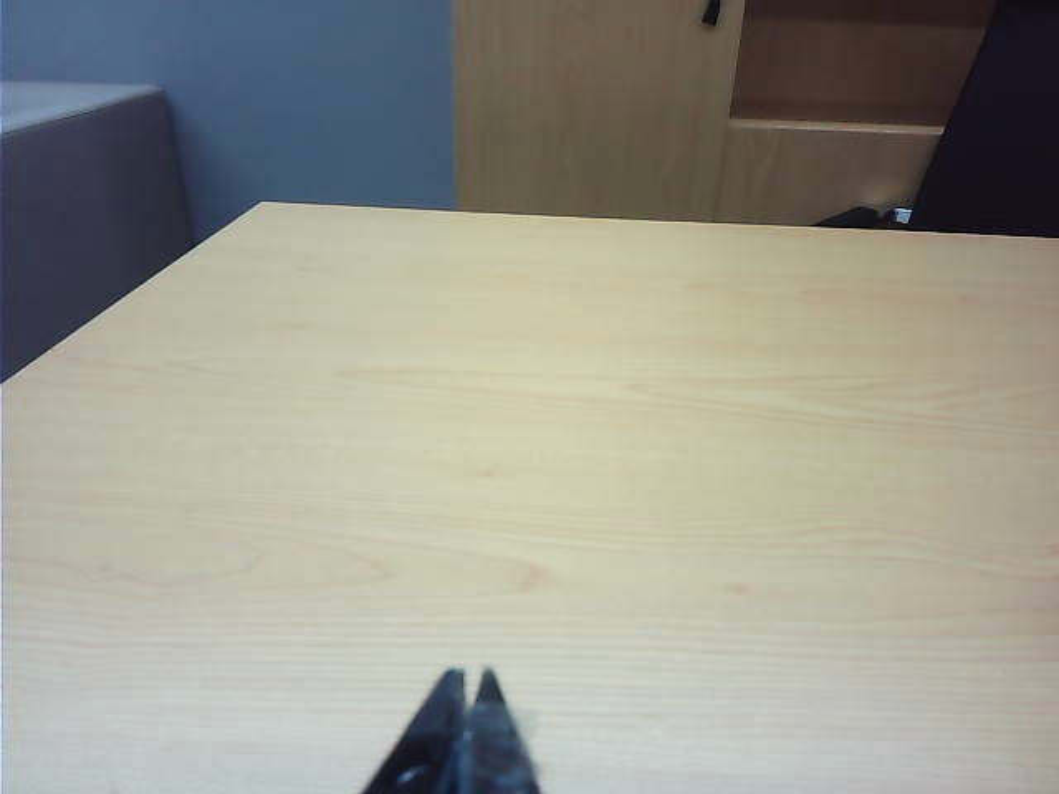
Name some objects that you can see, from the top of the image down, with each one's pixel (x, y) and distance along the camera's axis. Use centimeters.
wooden cabinet: [778, 111]; 171.3 cm
black chair: [993, 167]; 136.5 cm

